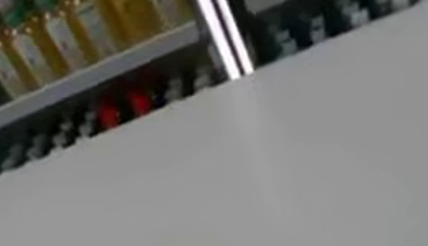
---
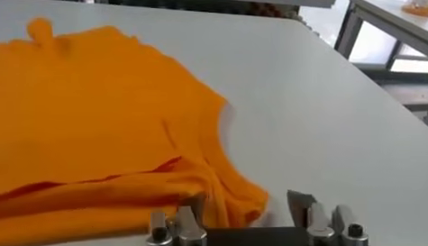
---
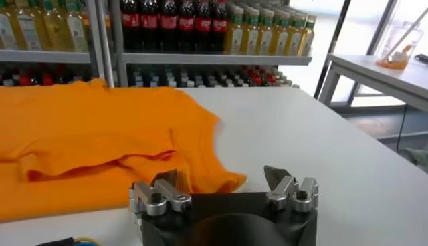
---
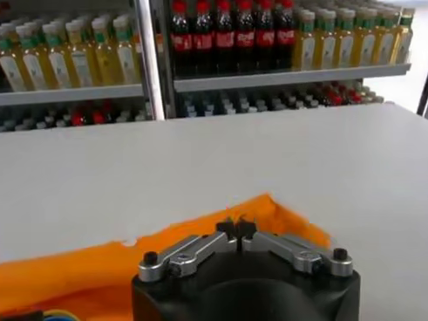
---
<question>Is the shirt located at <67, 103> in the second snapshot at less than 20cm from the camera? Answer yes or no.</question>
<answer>no</answer>
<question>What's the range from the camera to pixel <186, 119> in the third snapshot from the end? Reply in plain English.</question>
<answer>32.6cm or so.</answer>
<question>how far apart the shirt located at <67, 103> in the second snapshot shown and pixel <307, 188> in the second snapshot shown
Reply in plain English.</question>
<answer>It comes to 26.4cm.</answer>
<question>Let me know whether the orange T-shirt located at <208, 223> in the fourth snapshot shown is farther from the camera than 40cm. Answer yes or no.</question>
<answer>no</answer>
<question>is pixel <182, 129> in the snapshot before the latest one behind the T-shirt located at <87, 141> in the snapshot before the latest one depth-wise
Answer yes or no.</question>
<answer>yes</answer>
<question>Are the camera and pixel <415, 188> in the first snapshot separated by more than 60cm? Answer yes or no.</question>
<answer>no</answer>
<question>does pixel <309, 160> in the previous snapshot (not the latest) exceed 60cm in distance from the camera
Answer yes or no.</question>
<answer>no</answer>
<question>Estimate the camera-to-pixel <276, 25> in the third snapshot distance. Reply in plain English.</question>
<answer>About 99.5cm from the camera.</answer>
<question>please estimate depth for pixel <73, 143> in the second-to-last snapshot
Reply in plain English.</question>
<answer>Pixel <73, 143> in the second-to-last snapshot sits about 27.0cm away.</answer>
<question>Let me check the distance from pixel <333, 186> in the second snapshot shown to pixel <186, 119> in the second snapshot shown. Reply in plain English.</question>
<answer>approx 16.6cm</answer>
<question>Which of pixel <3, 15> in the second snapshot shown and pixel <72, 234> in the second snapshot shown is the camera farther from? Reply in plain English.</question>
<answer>Pixel <3, 15> in the second snapshot shown is the farther one.</answer>
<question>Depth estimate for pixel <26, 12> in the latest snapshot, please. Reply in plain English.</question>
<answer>115.5cm or so.</answer>
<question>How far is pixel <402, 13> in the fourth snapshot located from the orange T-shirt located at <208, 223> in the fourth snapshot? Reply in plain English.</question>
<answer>112.9cm</answer>
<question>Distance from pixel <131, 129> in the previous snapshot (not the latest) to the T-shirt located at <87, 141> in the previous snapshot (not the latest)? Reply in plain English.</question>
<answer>roughly 5.6cm</answer>
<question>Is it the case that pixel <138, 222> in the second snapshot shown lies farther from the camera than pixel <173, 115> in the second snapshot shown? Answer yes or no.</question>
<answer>no</answer>
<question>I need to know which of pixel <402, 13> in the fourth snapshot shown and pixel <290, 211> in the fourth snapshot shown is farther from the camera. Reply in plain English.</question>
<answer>Pixel <402, 13> in the fourth snapshot shown is further.</answer>
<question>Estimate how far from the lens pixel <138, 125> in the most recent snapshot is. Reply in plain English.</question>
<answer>Estimated at 49.8cm.</answer>
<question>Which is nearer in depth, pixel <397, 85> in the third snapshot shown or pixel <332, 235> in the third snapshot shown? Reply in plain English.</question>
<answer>Going with pixel <332, 235> in the third snapshot shown.</answer>
